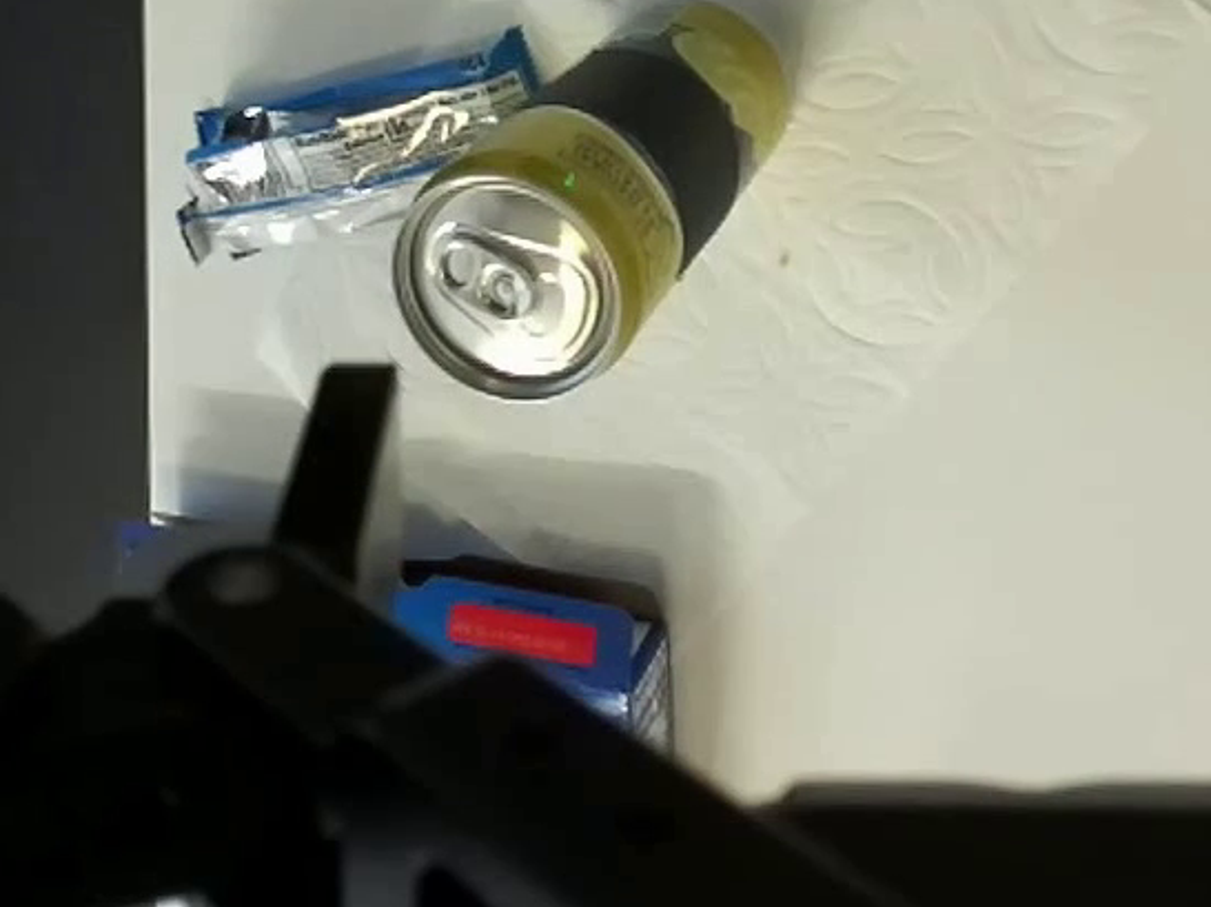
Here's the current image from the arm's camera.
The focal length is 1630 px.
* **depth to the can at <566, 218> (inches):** 13.3
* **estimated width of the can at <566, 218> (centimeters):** 5.2
